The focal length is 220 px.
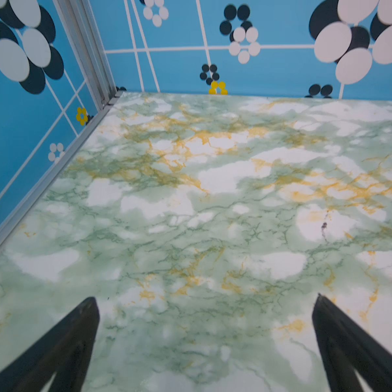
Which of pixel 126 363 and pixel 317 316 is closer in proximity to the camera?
pixel 317 316

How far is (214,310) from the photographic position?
18.1 cm

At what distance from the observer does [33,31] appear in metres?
0.310

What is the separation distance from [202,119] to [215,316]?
26.5 cm

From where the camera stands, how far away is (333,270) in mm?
192

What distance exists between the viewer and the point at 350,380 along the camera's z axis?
0.255 ft

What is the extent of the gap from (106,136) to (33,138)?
0.351 ft

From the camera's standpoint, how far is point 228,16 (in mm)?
342

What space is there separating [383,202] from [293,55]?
273 millimetres

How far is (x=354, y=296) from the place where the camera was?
17.9 centimetres

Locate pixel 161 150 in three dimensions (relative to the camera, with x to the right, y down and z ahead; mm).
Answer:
(-47, -60, 306)

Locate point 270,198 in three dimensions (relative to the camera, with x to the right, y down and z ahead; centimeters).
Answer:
(8.5, 0.2, 24.4)

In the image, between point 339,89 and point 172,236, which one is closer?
point 172,236

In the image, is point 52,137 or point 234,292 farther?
point 52,137

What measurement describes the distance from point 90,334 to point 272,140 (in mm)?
289

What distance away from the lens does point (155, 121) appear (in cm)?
35.3

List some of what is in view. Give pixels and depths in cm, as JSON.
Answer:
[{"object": "bare table", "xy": [216, 203], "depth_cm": 24.5}]

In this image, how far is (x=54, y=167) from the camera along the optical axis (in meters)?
0.372
